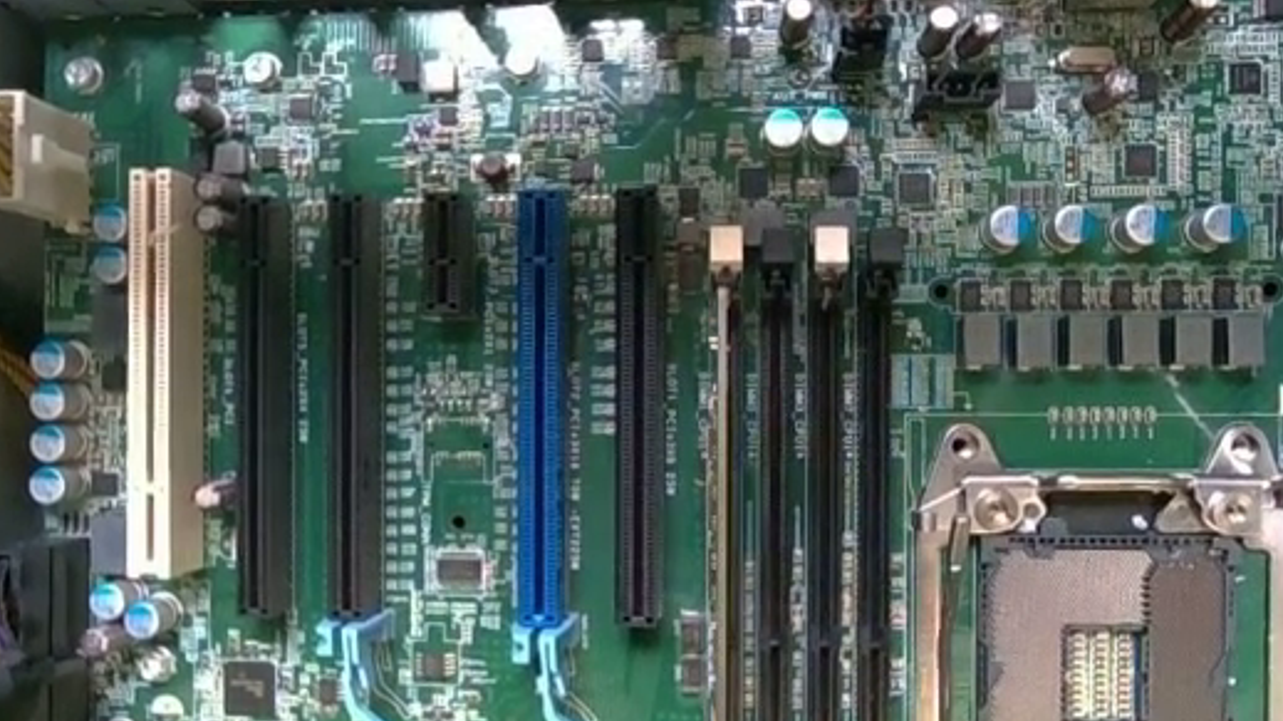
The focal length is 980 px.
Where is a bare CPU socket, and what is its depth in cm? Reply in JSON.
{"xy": [1103, 652], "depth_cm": 20.0}
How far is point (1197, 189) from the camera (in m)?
0.200
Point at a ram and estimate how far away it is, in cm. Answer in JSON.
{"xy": [717, 541], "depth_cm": 20.6}
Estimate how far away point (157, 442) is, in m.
0.203
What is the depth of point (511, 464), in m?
0.212
